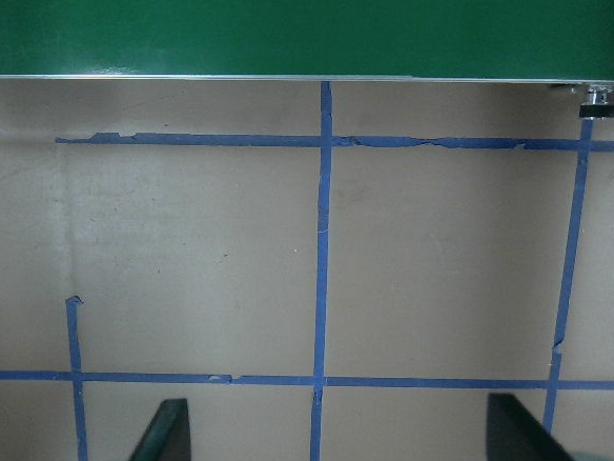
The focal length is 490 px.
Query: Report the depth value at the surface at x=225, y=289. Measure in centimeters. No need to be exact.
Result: 48 centimeters.
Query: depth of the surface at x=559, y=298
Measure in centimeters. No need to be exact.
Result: 48 centimeters.
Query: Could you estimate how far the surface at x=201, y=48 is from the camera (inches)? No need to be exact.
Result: 14 inches.
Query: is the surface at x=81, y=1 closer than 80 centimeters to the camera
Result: Yes.
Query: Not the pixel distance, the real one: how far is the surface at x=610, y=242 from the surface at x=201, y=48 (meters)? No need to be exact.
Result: 0.42 meters.
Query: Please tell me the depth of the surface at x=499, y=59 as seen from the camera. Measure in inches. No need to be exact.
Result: 15 inches.
